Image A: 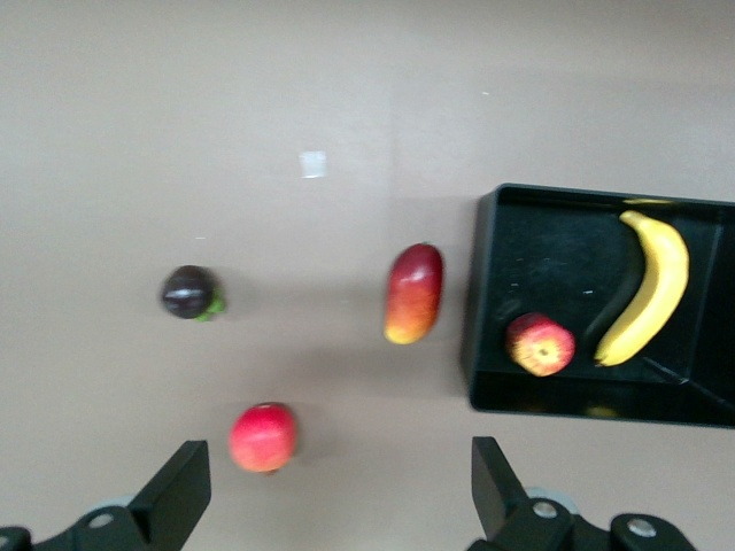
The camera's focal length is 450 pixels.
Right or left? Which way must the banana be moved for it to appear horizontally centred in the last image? left
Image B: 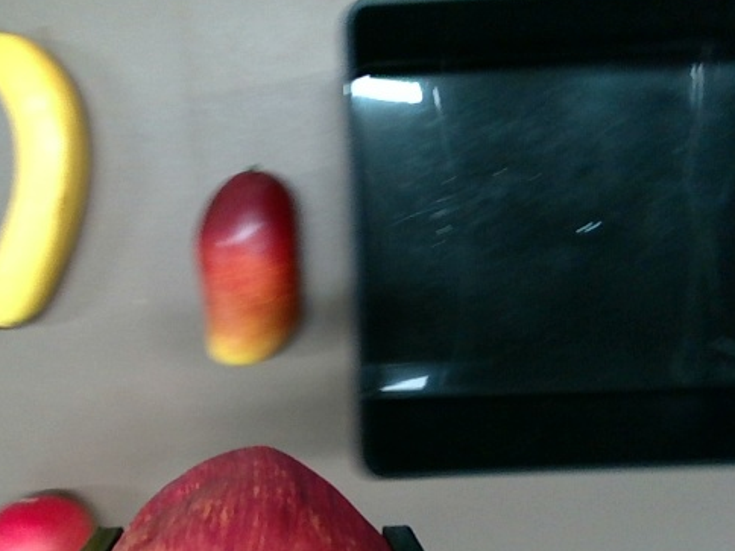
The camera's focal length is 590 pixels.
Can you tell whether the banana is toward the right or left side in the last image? left
